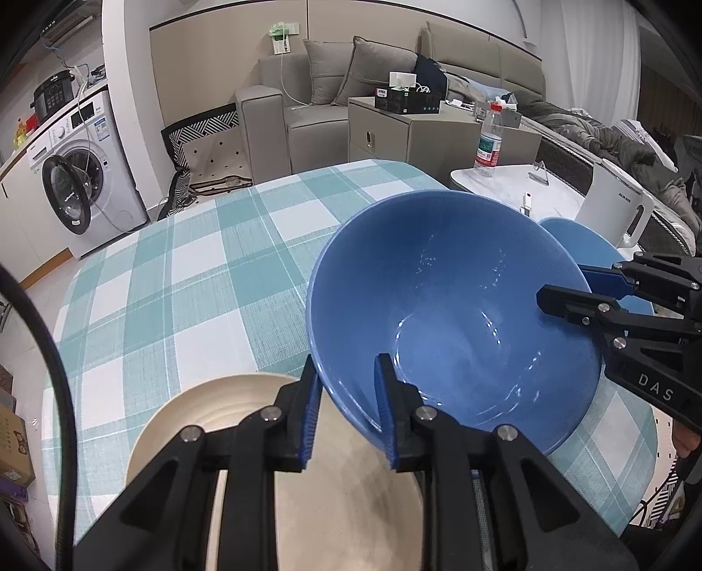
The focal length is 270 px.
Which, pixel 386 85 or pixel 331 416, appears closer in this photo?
pixel 331 416

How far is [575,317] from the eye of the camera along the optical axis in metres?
0.110

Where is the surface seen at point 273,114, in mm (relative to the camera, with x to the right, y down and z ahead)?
(-319, -753, 935)

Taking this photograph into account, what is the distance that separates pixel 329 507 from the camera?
13.4 centimetres

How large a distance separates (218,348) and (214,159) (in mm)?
1884

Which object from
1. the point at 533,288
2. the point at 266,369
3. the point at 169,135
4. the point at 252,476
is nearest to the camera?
the point at 252,476

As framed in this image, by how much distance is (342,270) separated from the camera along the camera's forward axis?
0.150m

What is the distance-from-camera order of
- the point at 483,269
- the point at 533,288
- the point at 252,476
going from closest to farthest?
the point at 252,476 < the point at 533,288 < the point at 483,269

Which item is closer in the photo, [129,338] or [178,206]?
[129,338]

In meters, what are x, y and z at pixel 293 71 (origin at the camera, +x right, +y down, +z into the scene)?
(-0.347, -1.373, 1.239)

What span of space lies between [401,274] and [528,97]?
199.6 centimetres

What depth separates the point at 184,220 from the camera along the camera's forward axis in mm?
367

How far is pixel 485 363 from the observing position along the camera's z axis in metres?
0.177

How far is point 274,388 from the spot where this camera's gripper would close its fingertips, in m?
0.075

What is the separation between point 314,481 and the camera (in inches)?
5.78

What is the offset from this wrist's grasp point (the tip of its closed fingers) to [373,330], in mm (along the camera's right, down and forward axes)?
(16, -10, 42)

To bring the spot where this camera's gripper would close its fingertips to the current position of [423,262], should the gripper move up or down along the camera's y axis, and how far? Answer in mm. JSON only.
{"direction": "up", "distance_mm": 57}

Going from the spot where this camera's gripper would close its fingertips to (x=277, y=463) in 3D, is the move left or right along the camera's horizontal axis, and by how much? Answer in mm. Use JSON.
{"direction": "left", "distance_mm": 21}

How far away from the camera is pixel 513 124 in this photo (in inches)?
28.24

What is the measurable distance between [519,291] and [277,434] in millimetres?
183

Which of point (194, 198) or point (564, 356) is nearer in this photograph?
point (564, 356)

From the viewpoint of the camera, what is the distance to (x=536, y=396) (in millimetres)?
128

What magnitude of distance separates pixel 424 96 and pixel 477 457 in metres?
0.866

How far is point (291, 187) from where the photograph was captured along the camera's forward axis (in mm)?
414

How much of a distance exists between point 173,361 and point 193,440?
19.5cm

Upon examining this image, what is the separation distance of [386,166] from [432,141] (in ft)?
1.059

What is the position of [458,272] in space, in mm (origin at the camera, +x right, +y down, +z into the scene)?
(84, -15, 195)
